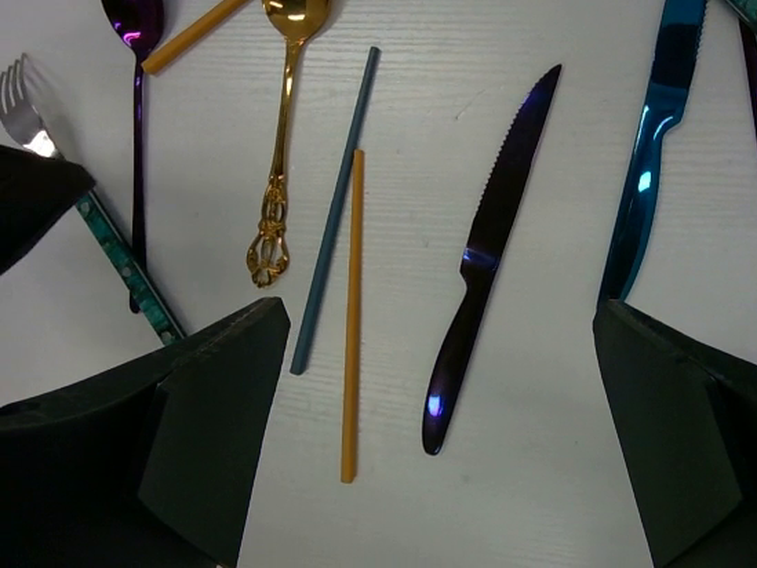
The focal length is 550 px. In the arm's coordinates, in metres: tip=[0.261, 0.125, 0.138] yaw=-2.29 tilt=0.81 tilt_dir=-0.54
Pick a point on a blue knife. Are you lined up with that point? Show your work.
Blue knife: at (657, 141)
Spot straight below the gripper: (491, 259)
Offset right in the image: about 0.080 m
Offset up in the image: about 0.058 m
Image right, in the arm's axes = (cos(yaw), sin(yaw)) = (cos(-2.29), sin(-2.29)) = (-0.659, -0.752)
Image up, in the arm's axes = (-sin(yaw), cos(yaw)) = (0.752, -0.659)
Move = offset right * image right + offset up * image up = 0.080 * (-0.659, -0.752) + 0.058 * (0.752, -0.659) = (-0.009, -0.098) m
Target = tip + move = (0.261, 0.125) + (-0.009, -0.098) = (0.252, 0.027) m
Distance to move = sqrt((-0.009)^2 + (-0.098)^2) = 0.098 m
Lined up (within 0.02 m)? 0.098 >= 0.02, so no
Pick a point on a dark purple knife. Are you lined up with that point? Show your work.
Dark purple knife: at (494, 230)
Spot straight below the gripper: (491, 259)
Offset right in the image: about 0.002 m
Offset up in the image: about 0.015 m
Image right, in the arm's axes = (cos(yaw), sin(yaw)) = (cos(-2.29), sin(-2.29)) = (-0.659, -0.752)
Image up, in the arm's axes = (-sin(yaw), cos(yaw)) = (0.752, -0.659)
Move = offset right * image right + offset up * image up = 0.002 * (-0.659, -0.752) + 0.015 * (0.752, -0.659) = (0.010, -0.011) m
Target = tip + move = (0.261, 0.125) + (0.010, -0.011) = (0.271, 0.114) m
Distance to move = sqrt(0.010^2 + (-0.011)^2) = 0.015 m
Lined up (within 0.02 m)? 0.015 < 0.02, so yes
